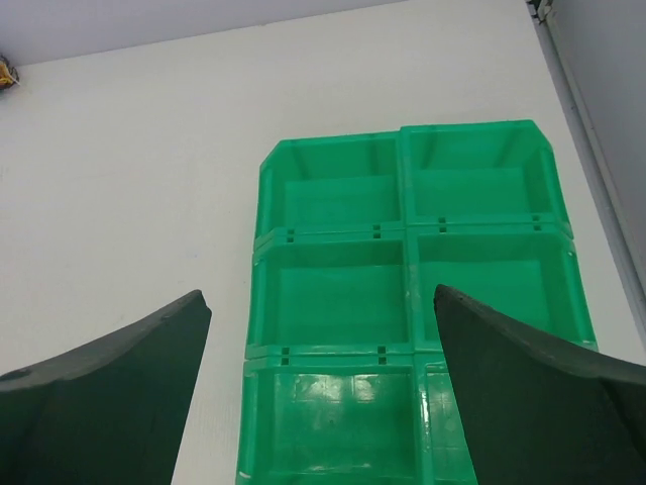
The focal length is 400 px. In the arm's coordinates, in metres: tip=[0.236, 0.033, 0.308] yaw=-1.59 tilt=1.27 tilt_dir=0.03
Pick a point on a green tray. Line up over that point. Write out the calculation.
Green tray: at (328, 419)
Going straight down, the gripper lands at: (358, 359)
Gap right in the image ≈ -0.037 m
Gap up in the image ≈ -0.053 m
Image right, in the arm's axes = (cos(yaw), sin(yaw)) = (cos(-1.59), sin(-1.59)) = (-0.019, -1.000)
Image up, in the arm's axes = (-sin(yaw), cos(yaw)) = (1.000, -0.019)
Move = gap right × image right + gap up × image up = -0.037 × (-0.019, -1.000) + (-0.053) × (1.000, -0.019) = (-0.052, 0.038) m
Target = tip + move = (0.236, 0.033) + (-0.052, 0.038) = (0.184, 0.071) m
Length of the move = √((-0.052)² + 0.038²) = 0.064 m
Already lined up (within 0.02 m)? 0.064 ≥ 0.02, so no
